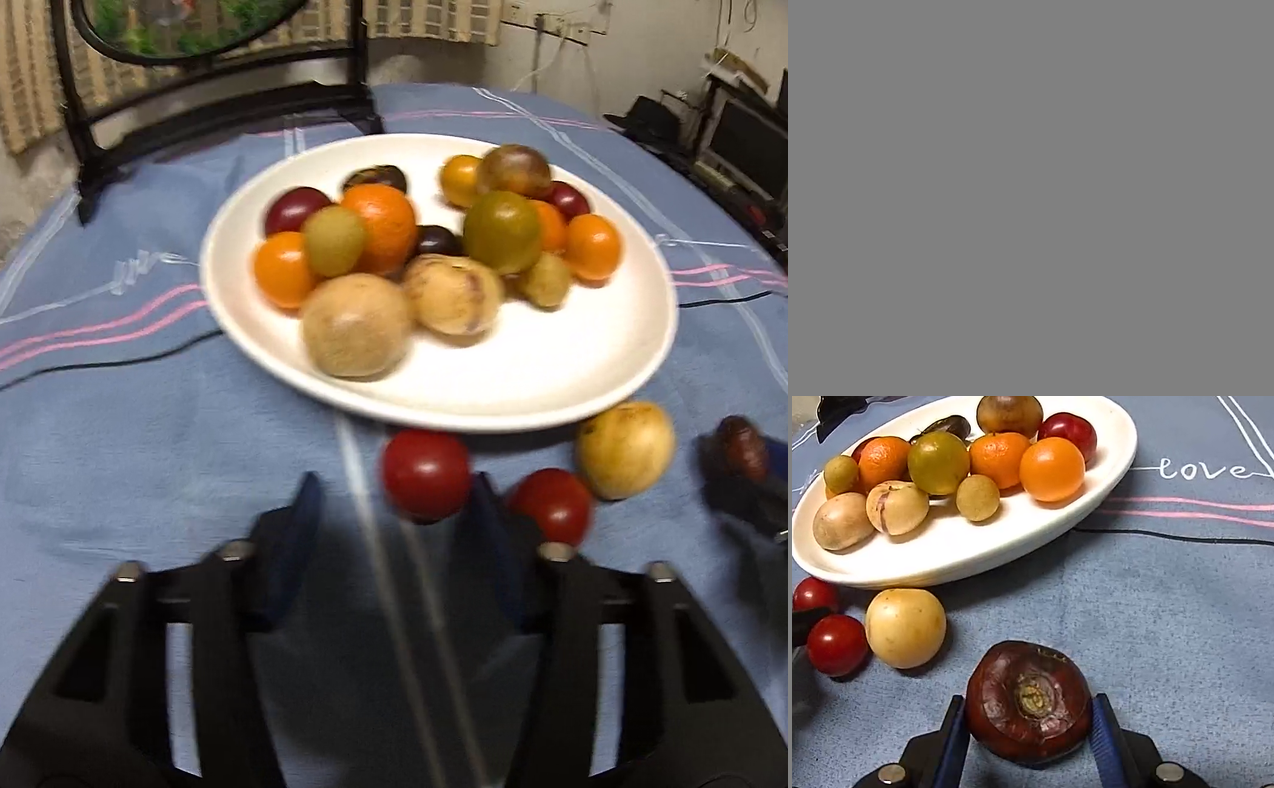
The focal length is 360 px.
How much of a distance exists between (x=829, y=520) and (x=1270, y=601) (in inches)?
10.09

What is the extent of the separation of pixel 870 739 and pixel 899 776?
79 mm

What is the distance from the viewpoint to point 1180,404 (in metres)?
0.292

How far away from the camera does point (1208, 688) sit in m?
0.127

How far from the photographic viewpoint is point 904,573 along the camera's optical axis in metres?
0.153

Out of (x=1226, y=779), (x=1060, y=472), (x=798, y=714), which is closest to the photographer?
(x=1226, y=779)

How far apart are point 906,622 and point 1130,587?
102mm

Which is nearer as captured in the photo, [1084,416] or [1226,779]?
[1226,779]

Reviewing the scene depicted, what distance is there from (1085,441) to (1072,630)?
0.128m

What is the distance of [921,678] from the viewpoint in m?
0.155

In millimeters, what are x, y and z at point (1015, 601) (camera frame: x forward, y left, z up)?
(175, 8, -5)

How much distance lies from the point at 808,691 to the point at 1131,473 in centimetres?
23.8

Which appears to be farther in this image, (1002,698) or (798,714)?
(798,714)

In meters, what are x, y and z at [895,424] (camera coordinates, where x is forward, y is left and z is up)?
(0.312, 0.134, 0.168)

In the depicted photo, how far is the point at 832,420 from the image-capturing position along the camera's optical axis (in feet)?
1.567

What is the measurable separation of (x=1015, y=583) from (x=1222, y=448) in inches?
7.57

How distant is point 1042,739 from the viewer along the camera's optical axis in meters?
0.106

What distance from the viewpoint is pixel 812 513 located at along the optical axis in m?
0.240

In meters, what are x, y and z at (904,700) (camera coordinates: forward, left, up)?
(0.150, 0.058, -0.048)

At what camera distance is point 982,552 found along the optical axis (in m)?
0.152

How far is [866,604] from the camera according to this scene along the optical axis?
0.635 ft

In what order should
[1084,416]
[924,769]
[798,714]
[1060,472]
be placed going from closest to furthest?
[924,769] < [798,714] < [1060,472] < [1084,416]
